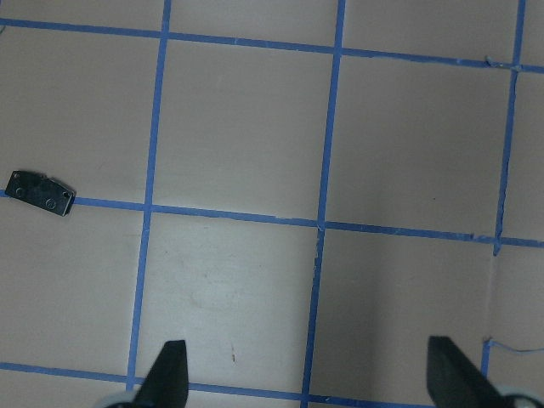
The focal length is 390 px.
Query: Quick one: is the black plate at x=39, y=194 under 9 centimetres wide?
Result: Yep.
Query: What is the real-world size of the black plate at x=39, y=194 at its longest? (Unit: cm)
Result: The physical length of the black plate at x=39, y=194 comes to roughly 9.2 centimetres.
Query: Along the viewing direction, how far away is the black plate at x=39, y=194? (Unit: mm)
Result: The black plate at x=39, y=194 sits 534 millimetres from the camera.
